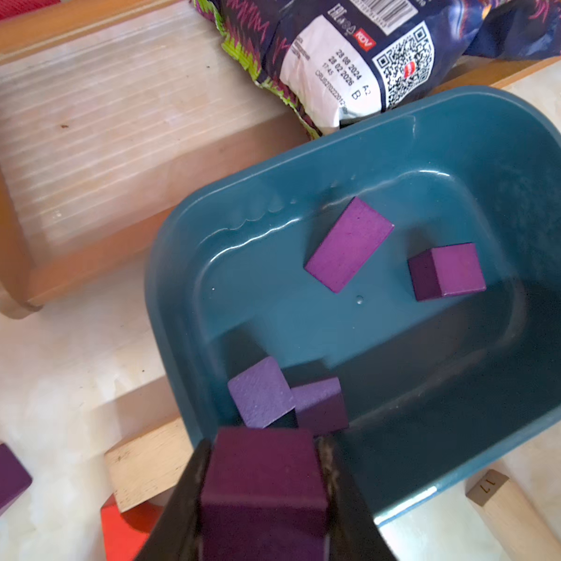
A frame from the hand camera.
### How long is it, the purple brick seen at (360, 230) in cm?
~5.5 cm

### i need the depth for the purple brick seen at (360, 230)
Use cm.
~19.2 cm

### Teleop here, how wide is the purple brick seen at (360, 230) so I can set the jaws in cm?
~2.8 cm

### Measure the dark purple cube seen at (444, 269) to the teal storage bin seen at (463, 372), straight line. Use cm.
~7.0 cm

